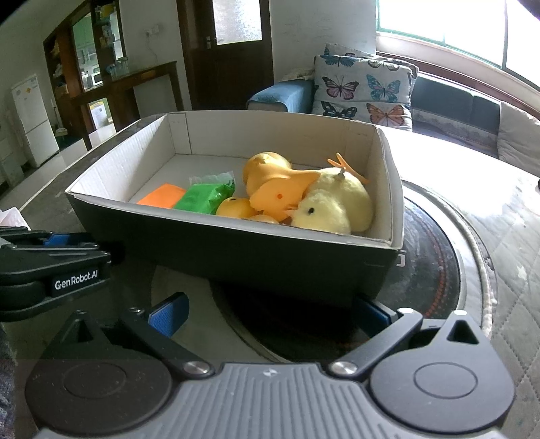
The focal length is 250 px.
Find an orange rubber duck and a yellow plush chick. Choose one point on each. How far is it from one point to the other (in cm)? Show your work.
Orange rubber duck: at (276, 184), depth ≈ 18.7 cm
Yellow plush chick: at (333, 206), depth ≈ 17.5 cm
Gap in the image plane ≈ 4.4 cm
Depth gap = 18.7 - 17.5 = 1.2 cm
Total distance = sqrt(gap in the image plane^2 + depth gap^2) = sqrt(4.4^2 + 1.2^2) = 4.6 cm
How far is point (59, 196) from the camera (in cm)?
32.5
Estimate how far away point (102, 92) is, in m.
1.526
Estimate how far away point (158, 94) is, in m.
2.123
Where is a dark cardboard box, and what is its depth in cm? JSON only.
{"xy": [236, 250], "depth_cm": 15.0}
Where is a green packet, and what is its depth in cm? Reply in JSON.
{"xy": [204, 198], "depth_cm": 21.3}
